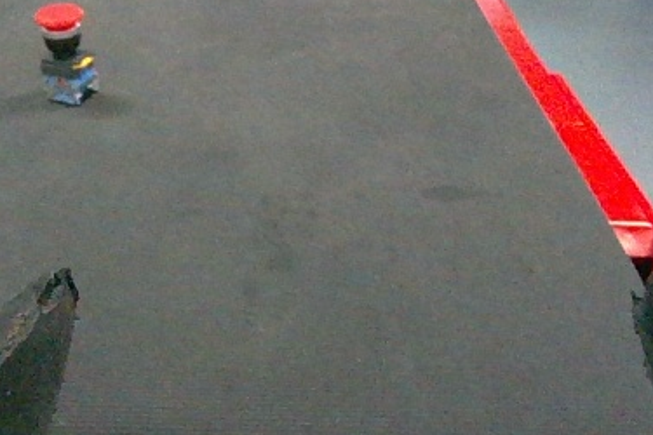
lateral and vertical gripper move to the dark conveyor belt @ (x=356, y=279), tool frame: Right: 2.8 cm and down: 21.2 cm.
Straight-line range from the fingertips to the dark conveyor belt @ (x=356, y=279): 32.1 cm.
